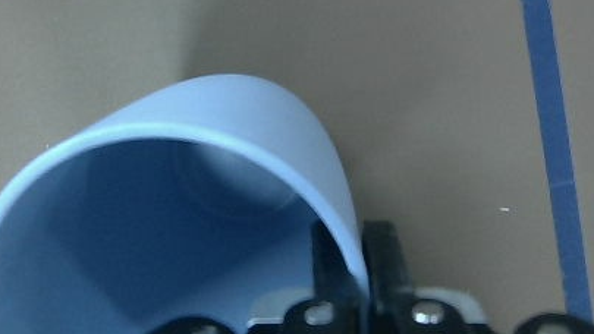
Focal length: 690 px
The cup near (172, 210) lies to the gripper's left.
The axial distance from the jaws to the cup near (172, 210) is 66 mm.
